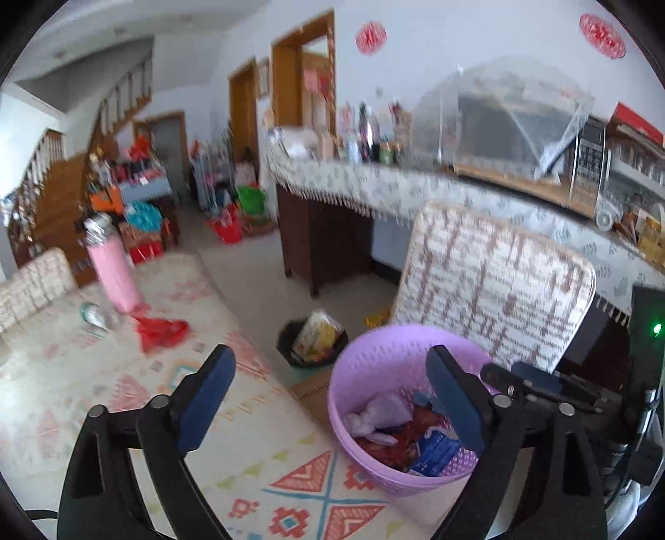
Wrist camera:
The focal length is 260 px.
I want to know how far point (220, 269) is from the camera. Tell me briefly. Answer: About 2.05 meters.
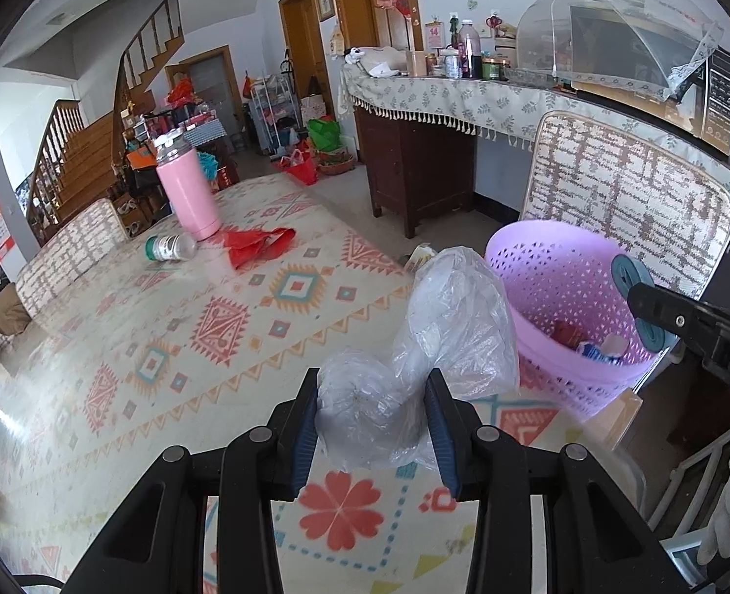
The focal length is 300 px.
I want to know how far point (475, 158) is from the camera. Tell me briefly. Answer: About 1.56 meters.
